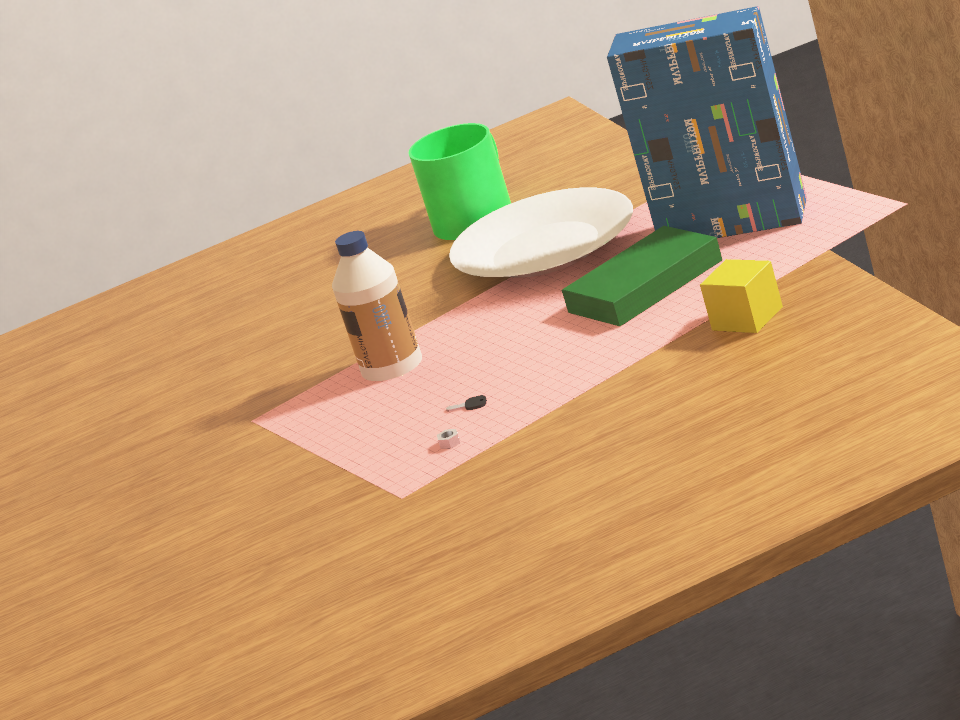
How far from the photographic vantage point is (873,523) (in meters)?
2.305

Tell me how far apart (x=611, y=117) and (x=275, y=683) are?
3.591 metres

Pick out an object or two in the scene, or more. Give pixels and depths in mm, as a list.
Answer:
- plate (541, 233): 2963 mm
- mug (458, 177): 2987 mm

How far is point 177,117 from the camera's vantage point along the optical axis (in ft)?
18.078

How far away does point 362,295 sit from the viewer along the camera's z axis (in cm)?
271.7

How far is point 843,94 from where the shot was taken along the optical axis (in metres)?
3.425

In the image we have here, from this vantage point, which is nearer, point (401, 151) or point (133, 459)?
point (133, 459)

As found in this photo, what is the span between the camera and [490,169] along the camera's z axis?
300.4 centimetres

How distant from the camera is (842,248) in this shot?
491.5cm

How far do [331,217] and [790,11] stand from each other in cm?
281.1

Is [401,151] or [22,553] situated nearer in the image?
[22,553]

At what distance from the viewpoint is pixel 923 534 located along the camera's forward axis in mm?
4000

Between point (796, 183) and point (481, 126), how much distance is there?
0.394 metres

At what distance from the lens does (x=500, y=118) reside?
18.729 feet

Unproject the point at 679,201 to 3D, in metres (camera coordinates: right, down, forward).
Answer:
(0.204, -0.162, 2.824)

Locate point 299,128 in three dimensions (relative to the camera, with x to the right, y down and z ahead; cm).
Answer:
(-36.5, -46.8, 559.2)

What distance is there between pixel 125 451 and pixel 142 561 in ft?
0.801

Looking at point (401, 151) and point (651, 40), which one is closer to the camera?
point (651, 40)
